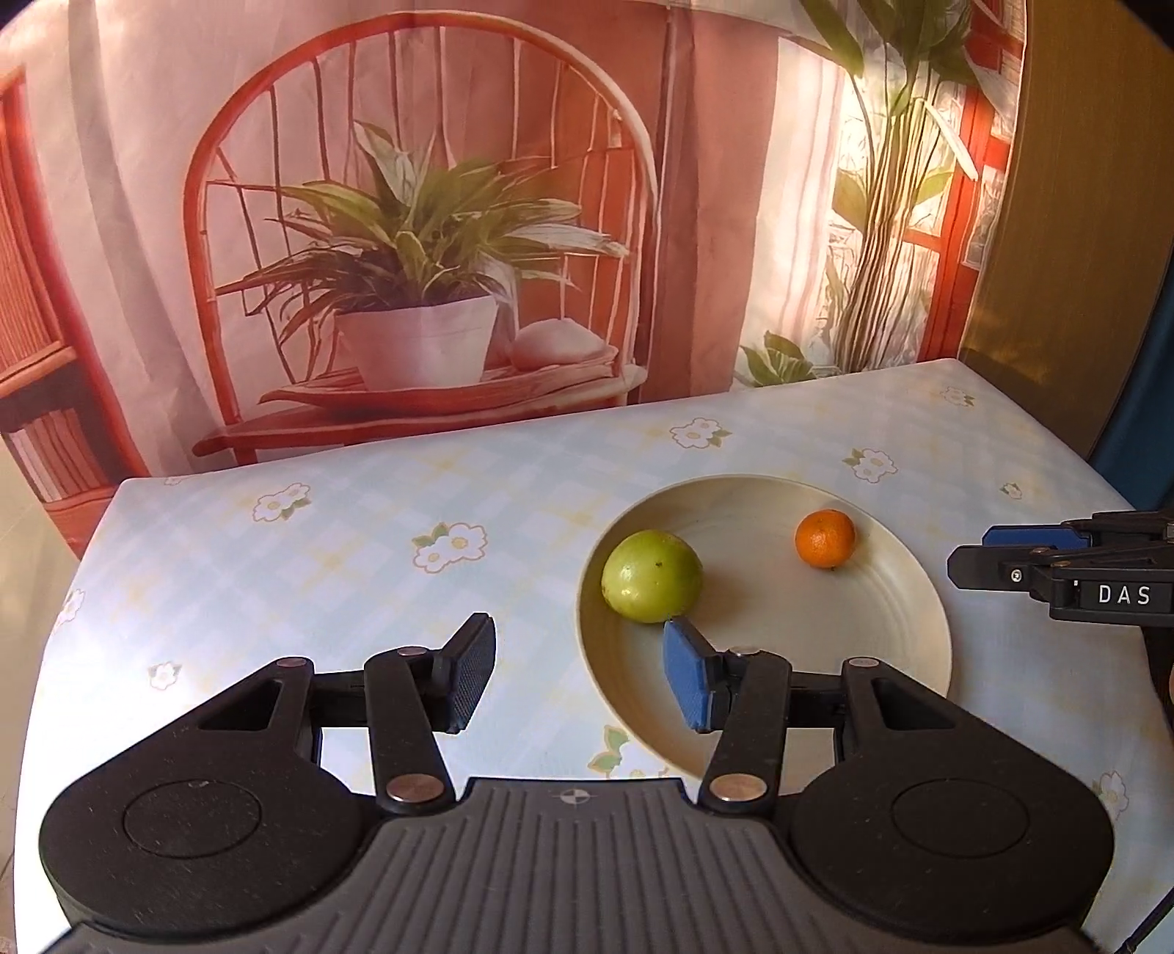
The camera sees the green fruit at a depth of 248 mm.
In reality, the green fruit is 47 mm wide.
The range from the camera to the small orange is 280 mm.
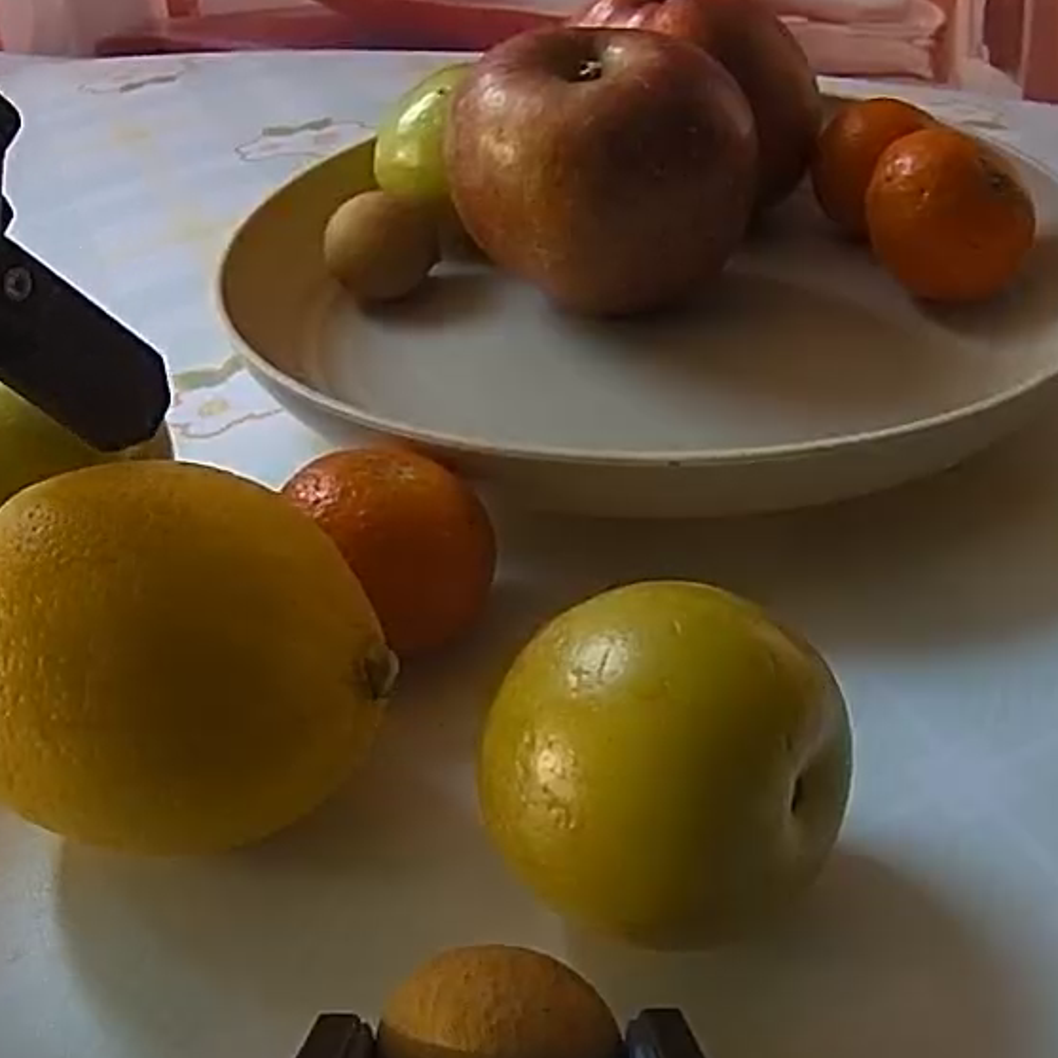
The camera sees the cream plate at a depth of 285 mm.
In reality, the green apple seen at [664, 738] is 46 mm wide.
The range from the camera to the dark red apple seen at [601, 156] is 266 mm.
